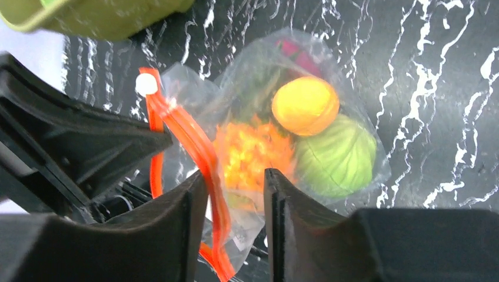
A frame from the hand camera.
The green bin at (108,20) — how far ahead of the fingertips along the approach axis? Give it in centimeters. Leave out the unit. 30.3
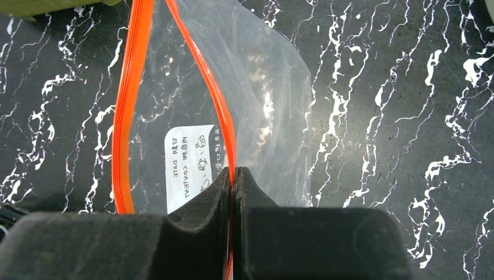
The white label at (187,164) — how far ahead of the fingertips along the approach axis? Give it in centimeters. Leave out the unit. 13.7
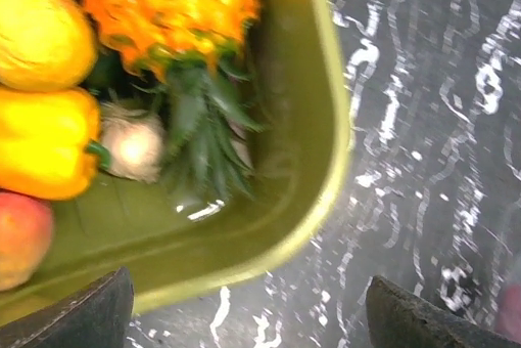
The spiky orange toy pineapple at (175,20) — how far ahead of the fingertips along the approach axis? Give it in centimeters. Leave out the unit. 13.3
